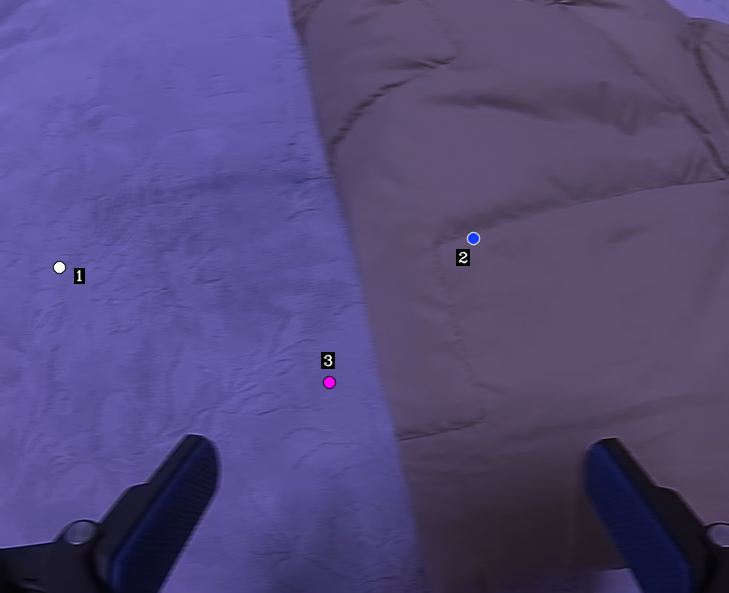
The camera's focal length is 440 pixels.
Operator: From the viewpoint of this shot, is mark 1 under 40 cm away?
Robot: yep
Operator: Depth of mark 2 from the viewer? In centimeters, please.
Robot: roughly 13.5 cm
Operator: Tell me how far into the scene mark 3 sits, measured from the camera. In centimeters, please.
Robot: roughly 21.2 cm
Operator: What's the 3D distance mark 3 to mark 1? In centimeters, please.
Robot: roughly 19.0 cm
